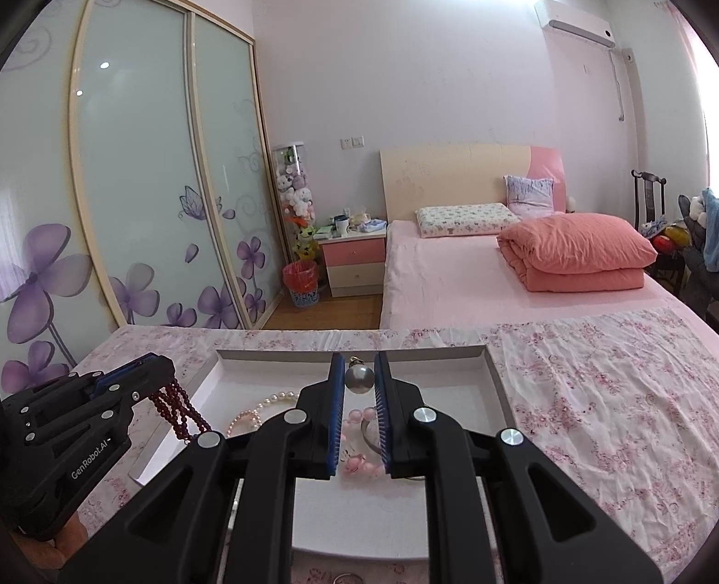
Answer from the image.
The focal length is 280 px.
What distance separates the surface at (185, 77) from the camera?
[1] 0.52 meters
[2] 0.28 meters
[3] 0.99 meters
Answer: [3] 0.99 meters
i need the depth for the surface at (492, 492)
[1] 0.10 meters
[2] 0.03 meters
[3] 0.05 meters
[4] 0.02 meters
Answer: [3] 0.05 meters
What's the range from the camera to the surface at (449, 155)?
[1] 0.60 meters
[2] 1.05 meters
[3] 1.82 meters
Answer: [3] 1.82 meters
How far is the surface at (195, 99) from me, looking through this camera?
[1] 1.08 meters
[2] 1.93 meters
Answer: [1] 1.08 meters
Please report the distance between the lens and the surface at (309, 236).
[1] 2.05 meters
[2] 4.29 meters
Answer: [1] 2.05 meters
